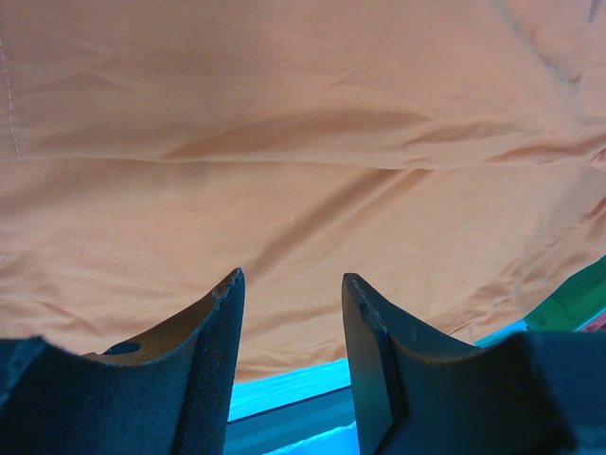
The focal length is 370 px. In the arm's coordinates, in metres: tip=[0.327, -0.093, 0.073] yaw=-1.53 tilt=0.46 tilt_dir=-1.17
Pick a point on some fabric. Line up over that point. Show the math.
Fabric: at (413, 146)
Where the gripper would land: (246, 194)
Gap right in the picture: about 0.102 m
Gap up in the picture: about 0.005 m
Picture right, in the arm's axes = (cos(yaw), sin(yaw)) = (cos(-1.53), sin(-1.53)) = (0.041, -0.999)
Picture up, in the arm's axes = (-sin(yaw), cos(yaw)) = (0.999, 0.041)
Move = gap right * picture right + gap up * picture up = 0.102 * (0.041, -0.999) + 0.005 * (0.999, 0.041) = (0.009, -0.102) m
Goal = tip + move = (0.327, -0.093) + (0.009, -0.102) = (0.336, -0.195) m
Length of the move = sqrt(0.009^2 + (-0.102)^2) = 0.102 m
Lined up already (within 0.02 m)? 0.102 >= 0.02, so no
